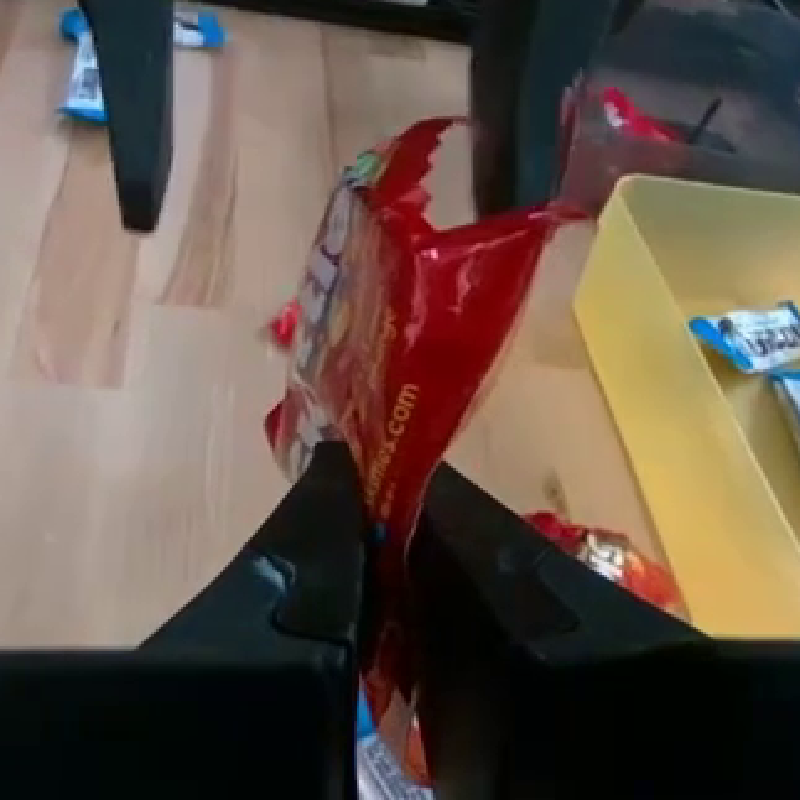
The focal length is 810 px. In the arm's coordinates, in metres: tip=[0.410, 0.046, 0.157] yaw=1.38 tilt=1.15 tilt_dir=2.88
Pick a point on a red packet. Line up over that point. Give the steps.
Red packet: at (380, 404)
Where the gripper would land: (391, 487)
Offset right in the image ≈ -0.007 m
Offset up in the image ≈ -0.010 m (measured parallel to the ground, though from here the point appears above the landing spot)
Image right, in the arm's axes = (cos(yaw), sin(yaw)) = (cos(1.38), sin(1.38)) = (0.190, 0.982)
Image up, in the arm's axes = (-sin(yaw), cos(yaw)) = (-0.982, 0.190)
Move = offset right · image right + offset up · image up = -0.007 · (0.190, 0.982) + (-0.010) · (-0.982, 0.190) = (0.008, -0.009) m
Goal = tip + move = (0.410, 0.046) + (0.008, -0.009) = (0.418, 0.037) m
Distance to move = √(0.008² + (-0.009)²) = 0.012 m
Already lined up (within 0.02 m)? 0.012 < 0.02, so yes
